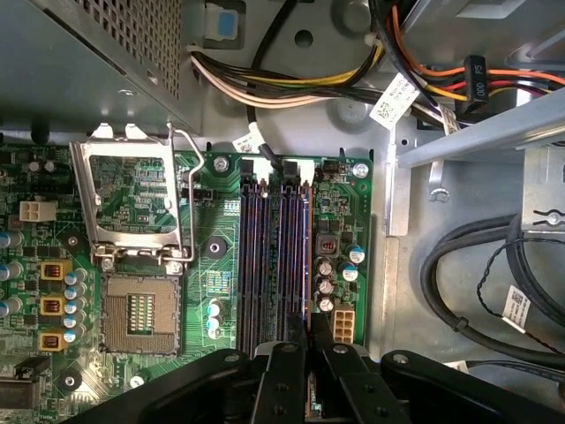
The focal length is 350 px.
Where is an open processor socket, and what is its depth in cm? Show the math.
Position in the image: (133, 309)
Edges: (103, 314), (180, 316)
Size in pixels = √((180 - 103)² + (316 - 314)²) = 77 px
Physical size ≈ 4.1 cm
Depth = focal length · physical size / size in pixels = 350 · 4.1 / 77 = 18.6 cm
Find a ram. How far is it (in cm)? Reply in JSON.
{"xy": [306, 266], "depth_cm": 17.2}
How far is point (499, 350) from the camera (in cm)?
17.9
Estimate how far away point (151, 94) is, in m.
0.121
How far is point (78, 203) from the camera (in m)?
0.183
